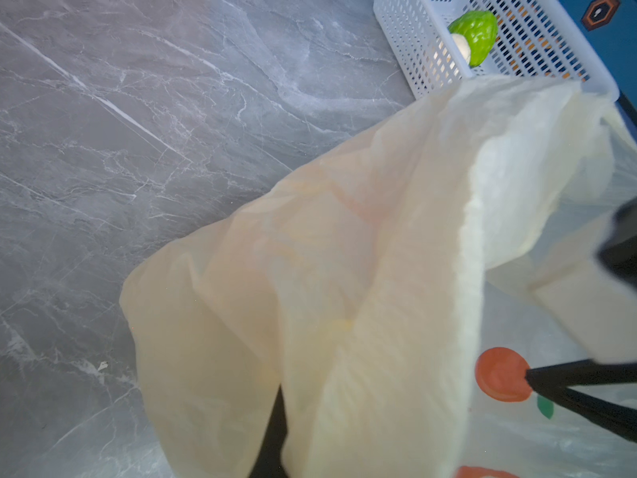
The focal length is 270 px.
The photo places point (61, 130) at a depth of 266 mm.
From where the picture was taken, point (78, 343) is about 219 mm away.
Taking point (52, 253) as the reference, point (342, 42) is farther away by 205 mm.
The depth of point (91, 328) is 225 mm.
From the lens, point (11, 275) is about 218 mm away.
